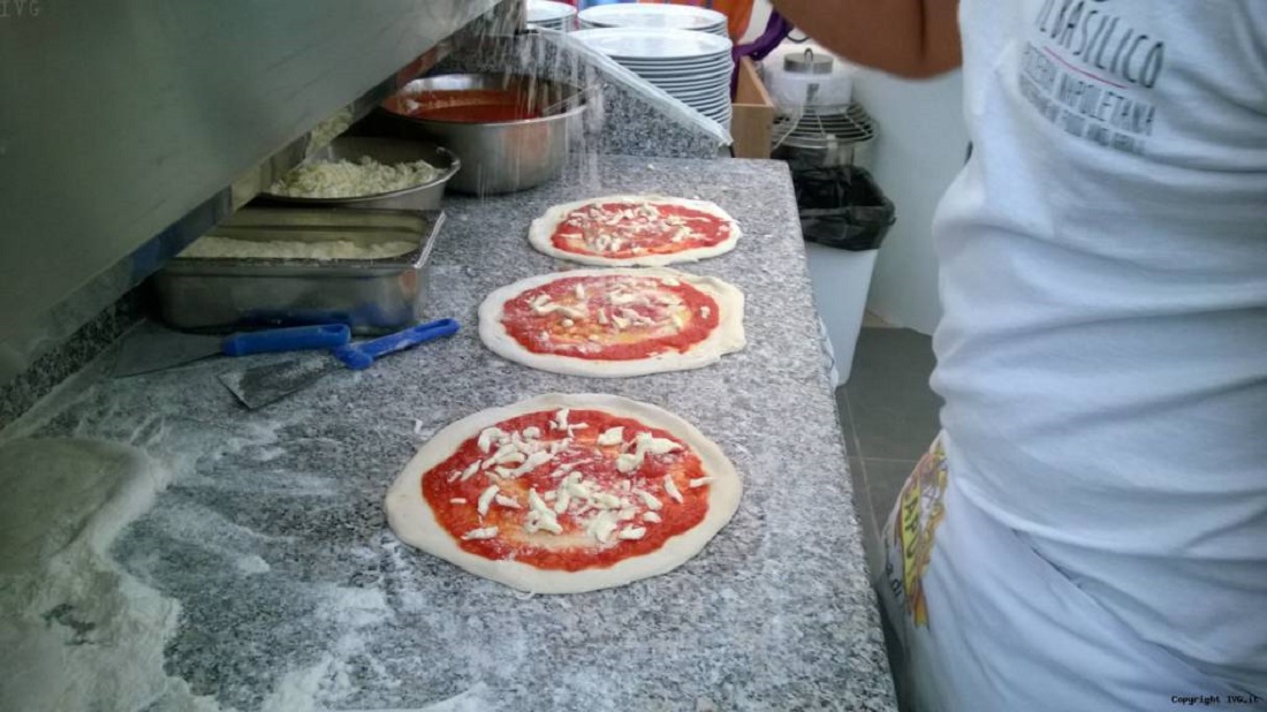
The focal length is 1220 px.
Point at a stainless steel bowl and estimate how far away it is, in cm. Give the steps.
Position in the image: (497, 139)
Edges: (380, 106), (581, 129)
Apparent size = sqrt((581 - 380)**2 + (129 - 106)**2) = 202 px
True size ~ 26.9 cm
Distance = focal length * true size / apparent size = 1220 * 26.9 / 202 = 162.5 cm
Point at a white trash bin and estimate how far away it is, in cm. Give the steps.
Position in the image: (840, 250)
Edges: (840, 166), (843, 384)
Apparent size = sqrt((843 - 840)**2 + (384 - 166)**2) = 218 px
True size ~ 42.3 cm
Distance = focal length * true size / apparent size = 1220 * 42.3 / 218 = 236.7 cm
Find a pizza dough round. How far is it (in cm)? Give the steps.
Position in the image: (533, 577)
Edges: (384, 507), (742, 492)
Apparent size = sqrt((742 - 384)**2 + (507 - 492)**2) = 358 px
True size ~ 29.9 cm
Distance = focal length * true size / apparent size = 1220 * 29.9 / 358 = 101.9 cm
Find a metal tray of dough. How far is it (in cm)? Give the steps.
Position in the image: (304, 277)
Edges: (157, 294), (429, 256)
Apparent size = sqrt((429 - 157)**2 + (294 - 256)**2) = 275 px
True size ~ 27.8 cm
Distance = focal length * true size / apparent size = 1220 * 27.8 / 275 = 123.3 cm
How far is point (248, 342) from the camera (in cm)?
121.9
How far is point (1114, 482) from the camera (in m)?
0.86
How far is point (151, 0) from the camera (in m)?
0.65
